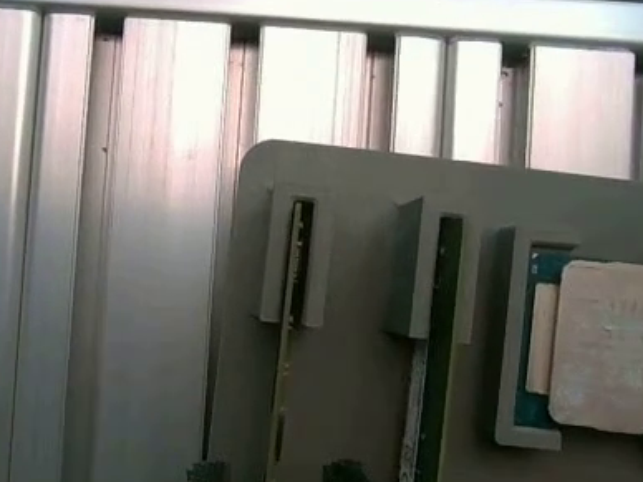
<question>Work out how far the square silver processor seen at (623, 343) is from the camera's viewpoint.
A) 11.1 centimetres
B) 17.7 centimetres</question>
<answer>B)</answer>
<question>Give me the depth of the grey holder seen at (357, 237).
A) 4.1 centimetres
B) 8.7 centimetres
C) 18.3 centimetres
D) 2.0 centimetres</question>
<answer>C)</answer>
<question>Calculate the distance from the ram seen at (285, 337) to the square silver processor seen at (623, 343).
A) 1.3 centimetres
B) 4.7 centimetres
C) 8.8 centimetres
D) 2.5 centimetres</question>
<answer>C)</answer>
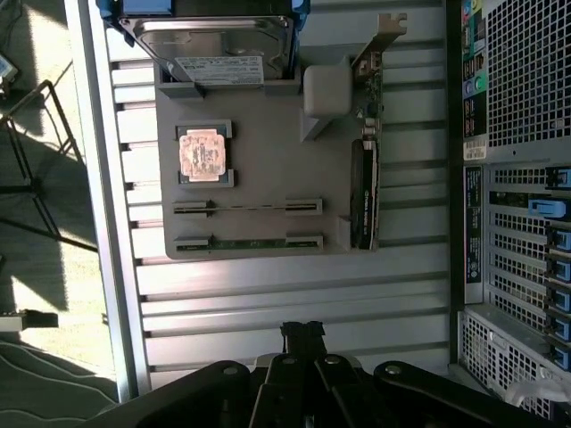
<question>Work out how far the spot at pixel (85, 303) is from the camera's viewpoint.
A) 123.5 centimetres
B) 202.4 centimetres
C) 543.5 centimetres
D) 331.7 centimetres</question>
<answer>A)</answer>
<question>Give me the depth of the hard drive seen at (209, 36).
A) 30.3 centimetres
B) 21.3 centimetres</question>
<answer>B)</answer>
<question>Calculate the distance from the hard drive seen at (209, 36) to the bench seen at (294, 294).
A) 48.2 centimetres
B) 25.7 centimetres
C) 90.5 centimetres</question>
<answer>B)</answer>
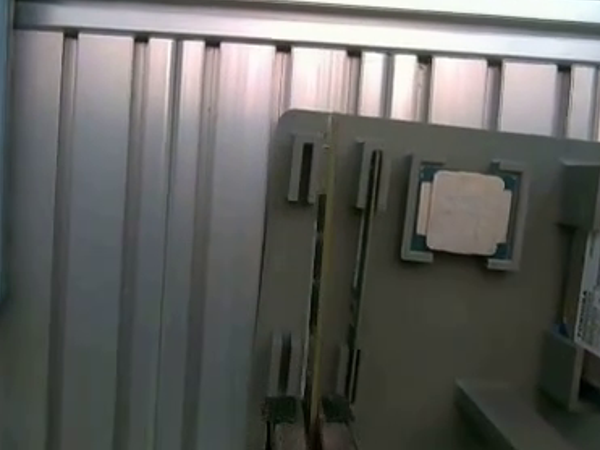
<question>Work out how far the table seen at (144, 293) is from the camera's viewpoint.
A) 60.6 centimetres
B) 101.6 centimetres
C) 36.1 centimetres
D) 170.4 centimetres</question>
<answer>C)</answer>
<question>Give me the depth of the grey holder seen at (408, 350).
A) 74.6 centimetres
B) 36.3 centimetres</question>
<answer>B)</answer>
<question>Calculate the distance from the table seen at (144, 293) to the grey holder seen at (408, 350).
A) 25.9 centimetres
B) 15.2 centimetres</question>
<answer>B)</answer>
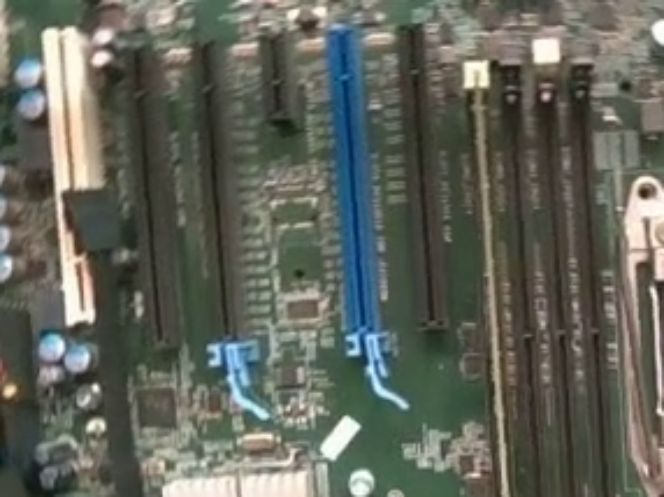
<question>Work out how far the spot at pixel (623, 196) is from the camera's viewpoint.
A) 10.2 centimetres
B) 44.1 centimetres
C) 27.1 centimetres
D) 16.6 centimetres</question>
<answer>C)</answer>
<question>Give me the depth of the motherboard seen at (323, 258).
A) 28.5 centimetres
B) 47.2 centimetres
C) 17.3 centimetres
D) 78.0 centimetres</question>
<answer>A)</answer>
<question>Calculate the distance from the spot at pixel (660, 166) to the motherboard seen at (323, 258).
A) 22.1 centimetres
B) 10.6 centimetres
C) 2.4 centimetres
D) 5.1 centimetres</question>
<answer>B)</answer>
